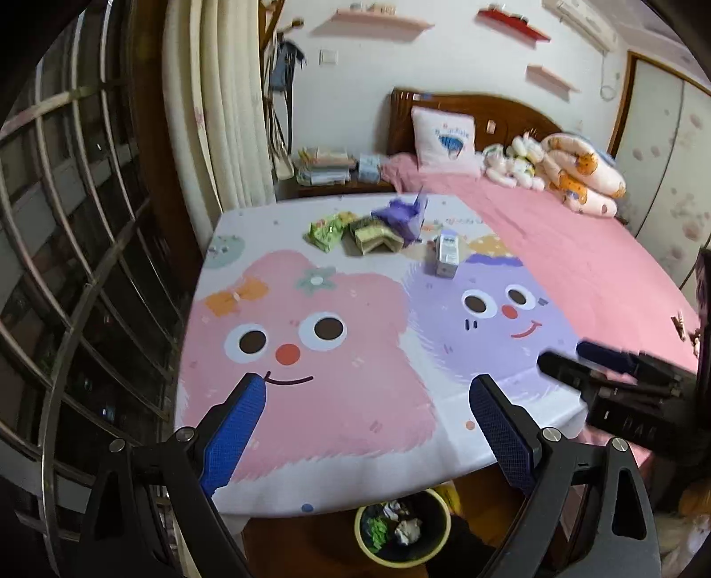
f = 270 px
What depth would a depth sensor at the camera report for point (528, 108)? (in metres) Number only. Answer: 1.300
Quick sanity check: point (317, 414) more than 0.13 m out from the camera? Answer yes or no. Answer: Yes
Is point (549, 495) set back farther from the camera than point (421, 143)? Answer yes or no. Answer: No
